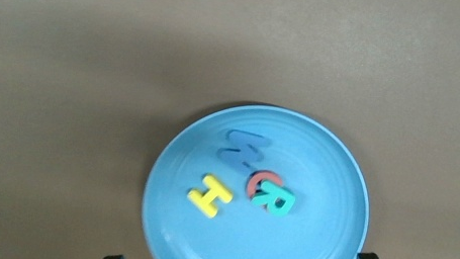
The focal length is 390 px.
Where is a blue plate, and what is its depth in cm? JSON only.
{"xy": [258, 247], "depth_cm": 36.6}
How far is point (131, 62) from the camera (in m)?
0.341
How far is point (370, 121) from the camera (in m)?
0.354
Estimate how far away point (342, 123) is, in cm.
35.4
